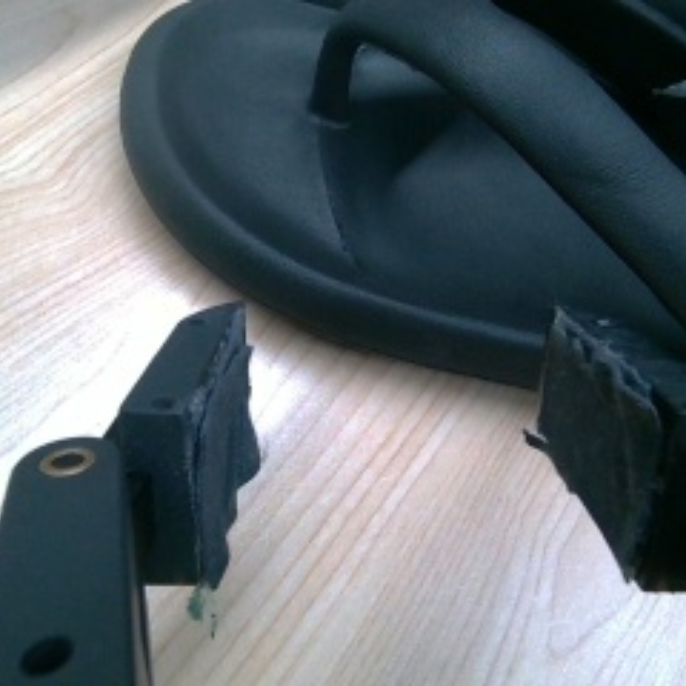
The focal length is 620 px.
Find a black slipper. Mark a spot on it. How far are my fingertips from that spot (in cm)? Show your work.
Where the fingertips would meet: at (390, 354), depth ≈ 11.2 cm
Black slipper: at (430, 192), depth ≈ 17.6 cm
Ahead = object depth - fingertip depth = 17.6 - 11.2 = 6.4 cm
Right of the fingertips ≈ 1.7 cm
Down from the fingertips ≈ -4.5 cm
Distance = √(ahead² + right² + down²) = √(6.4² + 1.7² + (-4.5)²) = 8.0 cm
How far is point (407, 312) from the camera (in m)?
0.158
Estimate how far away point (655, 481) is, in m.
0.076
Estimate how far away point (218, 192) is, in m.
0.158
